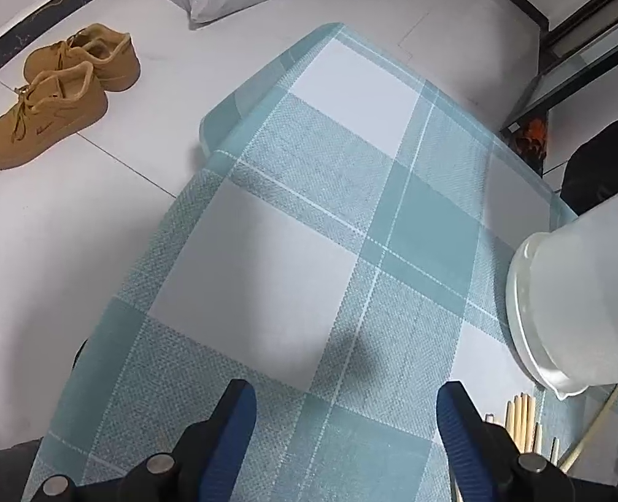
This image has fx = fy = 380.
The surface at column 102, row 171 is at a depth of 572 millimeters.
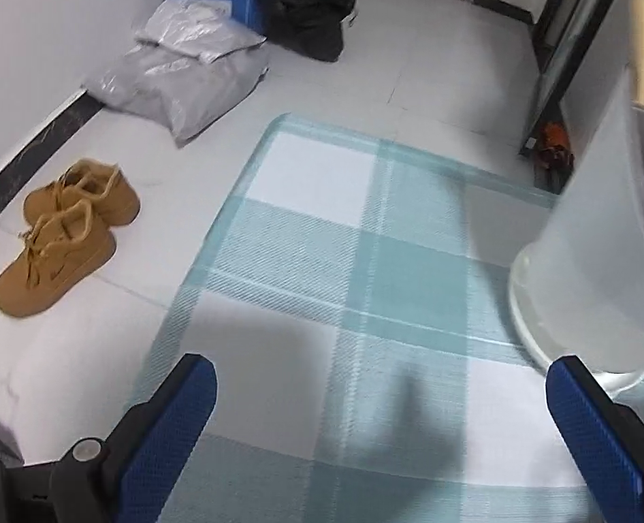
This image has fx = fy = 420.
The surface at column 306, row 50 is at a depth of 1188 millimeters.
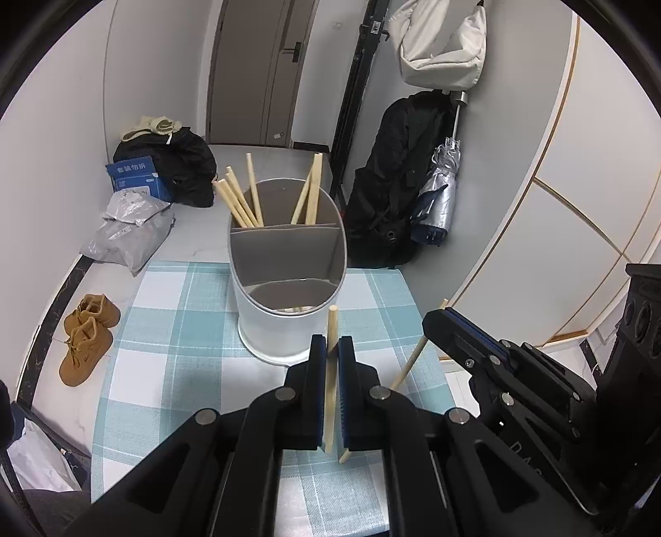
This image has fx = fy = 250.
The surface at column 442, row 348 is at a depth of 124 millimeters.
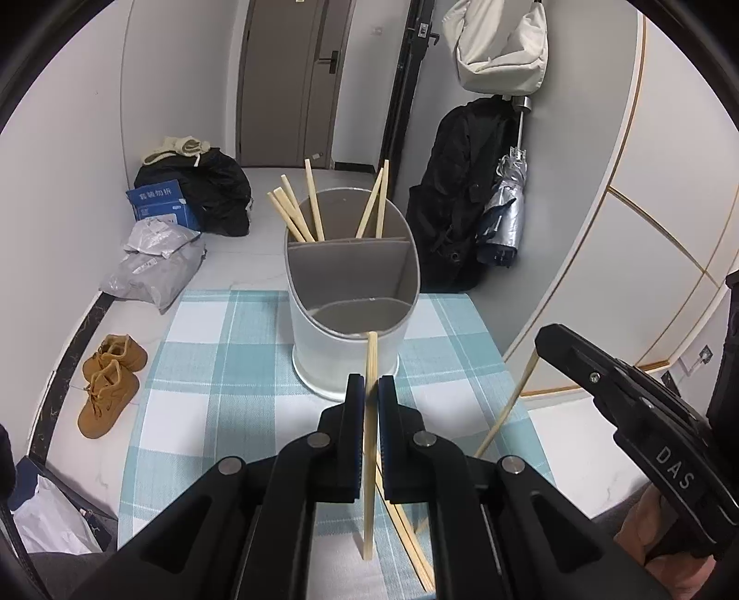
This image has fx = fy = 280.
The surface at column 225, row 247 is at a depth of 1176 millimeters.
